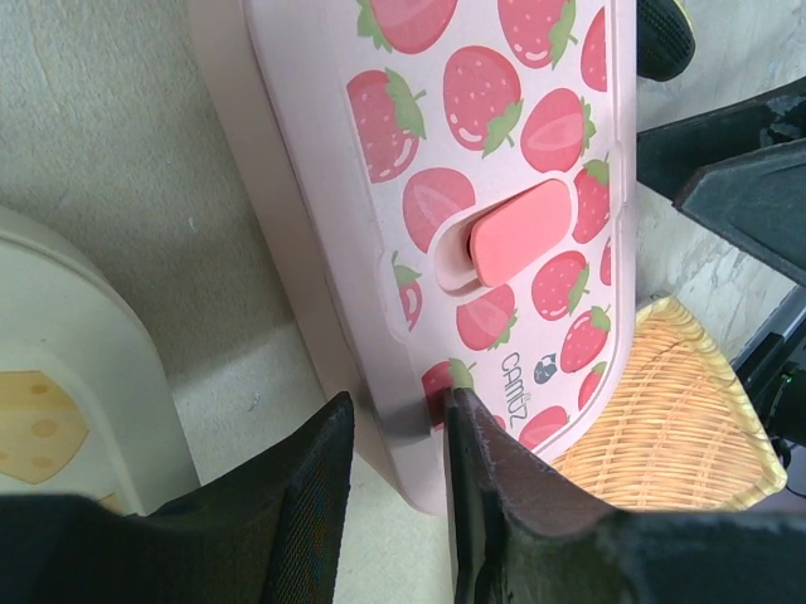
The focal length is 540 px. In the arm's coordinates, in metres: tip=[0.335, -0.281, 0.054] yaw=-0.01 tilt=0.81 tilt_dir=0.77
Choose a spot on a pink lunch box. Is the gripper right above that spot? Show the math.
Pink lunch box: at (428, 116)
Spot straight below the gripper: (406, 395)
Offset right in the picture ≈ -0.004 m
Offset up in the picture ≈ 0.071 m
Picture right, in the arm's axes = (cos(yaw), sin(yaw)) = (cos(-0.01), sin(-0.01)) = (1.000, -0.010)
Picture up, in the arm's axes = (-sin(yaw), cos(yaw)) = (0.010, 1.000)
Move = offset right × picture right + offset up × picture up = -0.004 × (1.000, -0.010) + 0.071 × (0.010, 1.000) = (-0.003, 0.071) m
Target = tip + move = (0.335, -0.281) + (-0.003, 0.071) = (0.332, -0.210) m
Distance to move = √((-0.003)² + 0.071²) = 0.071 m
Lined up (within 0.02 m)? 0.071 ≥ 0.02, so no
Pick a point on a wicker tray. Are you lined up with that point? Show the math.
Wicker tray: at (673, 452)
Spot straight below the gripper: (406, 395)
Offset right in the picture ≈ 0.224 m
Offset up in the picture ≈ -0.121 m
Picture right, in the arm's axes = (cos(yaw), sin(yaw)) = (cos(-0.01), sin(-0.01)) = (1.000, -0.010)
Picture up, in the arm's axes = (-sin(yaw), cos(yaw)) = (0.010, 1.000)
Move = offset right × picture right + offset up × picture up = 0.224 × (1.000, -0.010) + (-0.121) × (0.010, 1.000) = (0.223, -0.123) m
Target = tip + move = (0.335, -0.281) + (0.223, -0.123) = (0.558, -0.404) m
Distance to move = √(0.223² + (-0.123)²) = 0.255 m
Lined up (within 0.02 m)? 0.255 ≥ 0.02, so no
